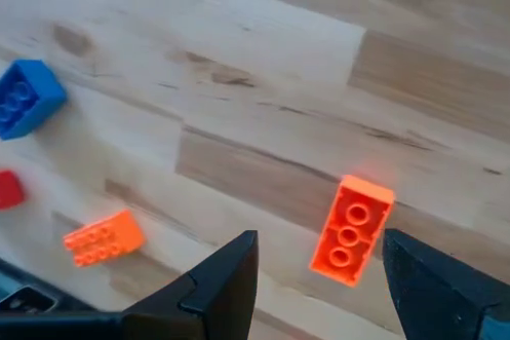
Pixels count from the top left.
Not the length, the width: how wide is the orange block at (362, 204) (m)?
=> 0.032 m
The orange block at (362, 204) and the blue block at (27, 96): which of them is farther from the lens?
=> The blue block
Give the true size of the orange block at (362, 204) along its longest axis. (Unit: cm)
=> 6.7 cm
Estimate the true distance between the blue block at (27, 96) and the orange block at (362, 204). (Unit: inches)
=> 10.1 in
